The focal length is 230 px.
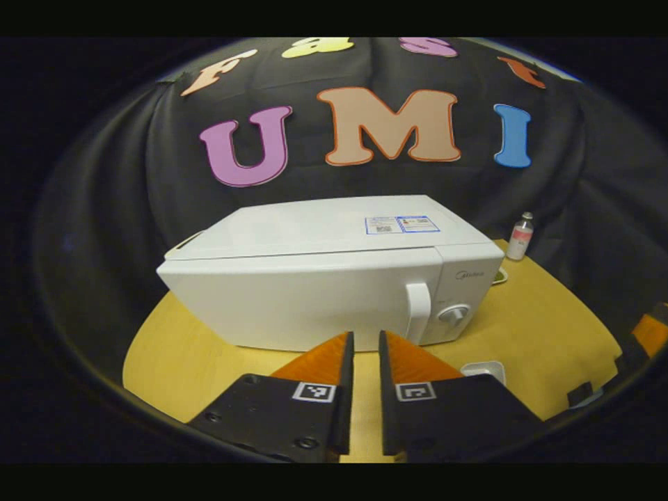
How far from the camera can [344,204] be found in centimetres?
36.5

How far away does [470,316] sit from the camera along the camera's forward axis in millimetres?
240

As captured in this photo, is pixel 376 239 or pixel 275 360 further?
pixel 275 360

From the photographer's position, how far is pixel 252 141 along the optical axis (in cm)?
50.8

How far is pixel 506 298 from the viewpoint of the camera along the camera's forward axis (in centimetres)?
37.7

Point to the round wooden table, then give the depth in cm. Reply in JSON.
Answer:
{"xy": [547, 327], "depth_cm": 26.3}

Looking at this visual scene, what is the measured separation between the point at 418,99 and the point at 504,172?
1.119 feet

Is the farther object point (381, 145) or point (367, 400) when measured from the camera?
point (381, 145)

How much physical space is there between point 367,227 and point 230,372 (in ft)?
1.20

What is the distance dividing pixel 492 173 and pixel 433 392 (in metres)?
0.66

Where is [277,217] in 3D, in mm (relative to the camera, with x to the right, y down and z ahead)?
(-90, -58, 339)

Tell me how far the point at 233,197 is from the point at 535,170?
90.7cm

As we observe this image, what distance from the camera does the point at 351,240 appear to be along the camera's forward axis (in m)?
0.23

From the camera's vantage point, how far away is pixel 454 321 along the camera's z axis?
0.23 metres

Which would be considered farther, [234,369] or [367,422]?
[234,369]

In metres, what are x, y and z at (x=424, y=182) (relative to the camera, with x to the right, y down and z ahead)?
(0.237, -0.209, 0.533)

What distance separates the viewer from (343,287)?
205 mm

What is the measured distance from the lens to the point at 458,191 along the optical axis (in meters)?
0.53

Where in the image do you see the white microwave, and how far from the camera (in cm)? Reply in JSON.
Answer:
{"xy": [311, 292], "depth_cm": 21.3}
